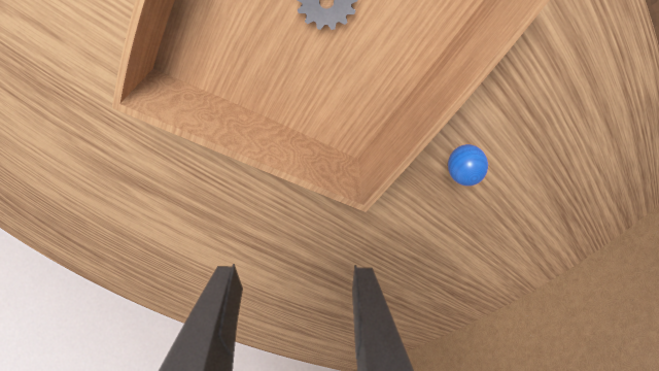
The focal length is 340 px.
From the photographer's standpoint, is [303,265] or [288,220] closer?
[288,220]

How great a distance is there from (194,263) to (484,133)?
0.40m

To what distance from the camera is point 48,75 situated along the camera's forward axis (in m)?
0.24

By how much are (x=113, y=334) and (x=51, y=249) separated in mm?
182

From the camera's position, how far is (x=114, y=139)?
30.2 cm

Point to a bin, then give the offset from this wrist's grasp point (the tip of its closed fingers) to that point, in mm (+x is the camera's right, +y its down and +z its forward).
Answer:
(313,81), offset (-2, -114, 159)

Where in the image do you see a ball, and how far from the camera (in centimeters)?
(467, 165), 28.9 centimeters

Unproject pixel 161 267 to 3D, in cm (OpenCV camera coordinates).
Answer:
(-25.0, 12.1, 45.5)

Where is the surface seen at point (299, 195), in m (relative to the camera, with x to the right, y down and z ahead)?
(-0.032, 0.010, 0.358)

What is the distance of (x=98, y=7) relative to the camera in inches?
8.31

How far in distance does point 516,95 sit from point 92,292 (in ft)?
2.28

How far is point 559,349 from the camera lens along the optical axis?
1.424ft

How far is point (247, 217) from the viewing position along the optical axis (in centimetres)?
38.1

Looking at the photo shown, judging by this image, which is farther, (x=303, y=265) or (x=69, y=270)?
(x=69, y=270)

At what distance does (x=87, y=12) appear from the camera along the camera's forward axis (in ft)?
0.70

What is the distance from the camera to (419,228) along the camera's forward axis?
0.40 metres

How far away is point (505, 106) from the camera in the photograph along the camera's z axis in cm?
28.5

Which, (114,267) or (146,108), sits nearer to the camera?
(146,108)

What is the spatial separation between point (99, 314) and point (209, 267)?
264mm
